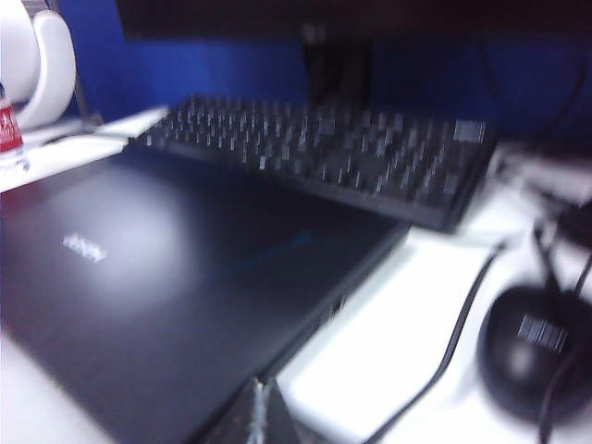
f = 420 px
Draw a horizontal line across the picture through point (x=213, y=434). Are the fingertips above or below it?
Above

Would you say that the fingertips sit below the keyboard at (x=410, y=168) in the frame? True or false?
True

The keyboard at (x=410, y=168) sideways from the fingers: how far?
107 mm right

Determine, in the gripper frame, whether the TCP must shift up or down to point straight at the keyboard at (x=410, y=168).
Down

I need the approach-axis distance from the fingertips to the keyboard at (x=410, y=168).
310 mm

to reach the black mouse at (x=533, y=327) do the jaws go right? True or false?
True

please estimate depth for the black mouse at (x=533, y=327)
209 mm

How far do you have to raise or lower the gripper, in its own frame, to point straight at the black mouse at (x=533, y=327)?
73 mm down

